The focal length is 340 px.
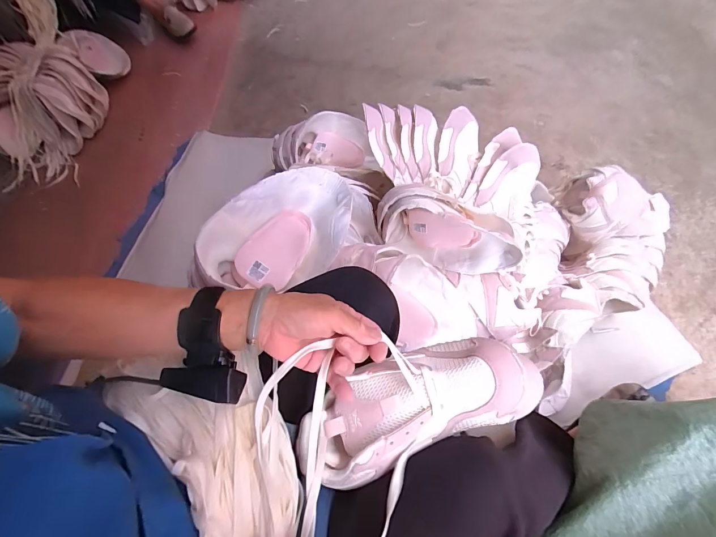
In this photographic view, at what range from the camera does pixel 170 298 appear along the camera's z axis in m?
0.303

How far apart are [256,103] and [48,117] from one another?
66.4 centimetres

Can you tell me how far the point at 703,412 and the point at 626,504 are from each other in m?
0.152

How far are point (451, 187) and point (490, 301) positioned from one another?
0.721 feet

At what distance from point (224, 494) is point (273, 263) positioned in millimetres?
288

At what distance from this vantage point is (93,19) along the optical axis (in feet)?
4.626

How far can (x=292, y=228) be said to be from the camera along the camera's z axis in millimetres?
499

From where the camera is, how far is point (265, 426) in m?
0.315

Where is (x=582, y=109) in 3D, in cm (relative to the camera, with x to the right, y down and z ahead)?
(81.3, -57.7, 124.3)

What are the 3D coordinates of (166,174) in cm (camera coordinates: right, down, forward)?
(-59.4, -29.3, 106.8)

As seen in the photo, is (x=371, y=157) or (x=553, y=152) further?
(x=553, y=152)

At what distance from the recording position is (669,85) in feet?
4.062

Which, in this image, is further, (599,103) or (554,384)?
(599,103)

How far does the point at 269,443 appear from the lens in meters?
0.314

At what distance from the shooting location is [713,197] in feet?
3.355

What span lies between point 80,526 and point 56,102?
4.394 feet

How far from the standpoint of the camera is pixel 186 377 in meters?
0.312

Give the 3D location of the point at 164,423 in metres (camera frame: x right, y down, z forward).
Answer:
(-0.179, 0.144, 0.318)

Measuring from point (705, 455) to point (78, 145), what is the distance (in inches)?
64.75

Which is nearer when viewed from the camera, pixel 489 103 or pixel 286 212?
pixel 286 212

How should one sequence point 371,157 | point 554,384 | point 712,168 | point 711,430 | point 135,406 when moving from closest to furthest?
point 135,406, point 711,430, point 554,384, point 371,157, point 712,168

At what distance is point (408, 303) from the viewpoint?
554 mm

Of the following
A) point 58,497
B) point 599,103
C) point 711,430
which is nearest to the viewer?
point 58,497
